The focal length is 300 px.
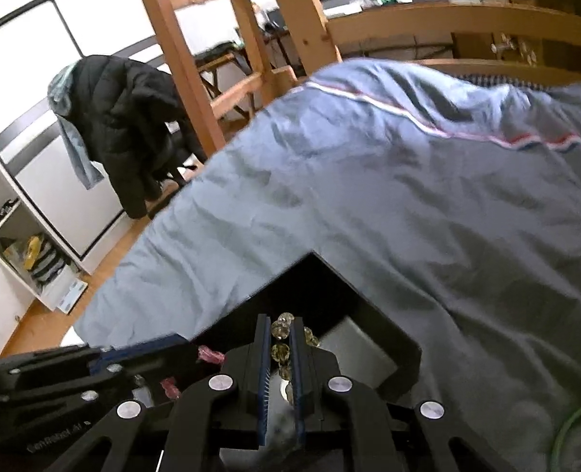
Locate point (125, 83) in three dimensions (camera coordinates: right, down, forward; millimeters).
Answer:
(-674, -650, 976)

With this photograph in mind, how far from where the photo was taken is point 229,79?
2096mm

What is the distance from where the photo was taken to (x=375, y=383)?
20.1cm

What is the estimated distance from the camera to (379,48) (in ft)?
5.058

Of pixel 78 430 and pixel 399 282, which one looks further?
pixel 399 282

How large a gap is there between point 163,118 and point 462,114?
3.569 ft

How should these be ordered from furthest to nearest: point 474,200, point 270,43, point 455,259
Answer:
point 270,43
point 474,200
point 455,259

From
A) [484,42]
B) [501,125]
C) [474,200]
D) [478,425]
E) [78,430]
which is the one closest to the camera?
[78,430]

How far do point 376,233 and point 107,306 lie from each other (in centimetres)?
32.5

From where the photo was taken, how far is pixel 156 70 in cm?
100.8

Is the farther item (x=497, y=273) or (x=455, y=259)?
(x=455, y=259)

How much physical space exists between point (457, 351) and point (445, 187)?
0.188 m

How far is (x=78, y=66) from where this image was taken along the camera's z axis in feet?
3.009

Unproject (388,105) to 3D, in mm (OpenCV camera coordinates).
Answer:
(148, -197, 399)

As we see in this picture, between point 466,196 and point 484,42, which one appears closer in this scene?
point 466,196

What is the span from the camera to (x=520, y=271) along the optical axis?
7.44 inches

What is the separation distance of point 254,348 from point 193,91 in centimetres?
57.8

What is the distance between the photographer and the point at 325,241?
0.300 metres

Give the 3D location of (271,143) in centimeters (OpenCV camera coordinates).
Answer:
(-2.6, -12.9, 39.7)

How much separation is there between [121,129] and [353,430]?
4.446 feet

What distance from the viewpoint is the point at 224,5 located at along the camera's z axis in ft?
5.779

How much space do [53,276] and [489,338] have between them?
233.5 centimetres

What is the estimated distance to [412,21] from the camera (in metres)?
0.496
